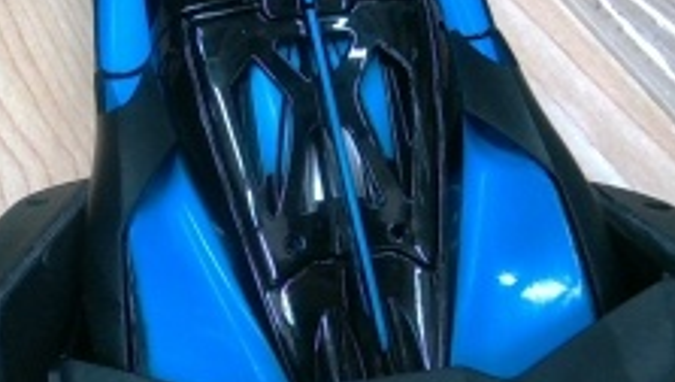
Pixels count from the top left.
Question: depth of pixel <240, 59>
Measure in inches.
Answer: 3.2 inches

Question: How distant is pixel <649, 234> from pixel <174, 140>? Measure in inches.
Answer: 2.2 inches

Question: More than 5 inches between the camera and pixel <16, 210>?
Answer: no

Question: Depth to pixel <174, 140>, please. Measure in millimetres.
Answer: 79 millimetres

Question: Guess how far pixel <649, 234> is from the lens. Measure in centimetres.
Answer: 8.0 centimetres

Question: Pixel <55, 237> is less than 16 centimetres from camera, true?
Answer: yes

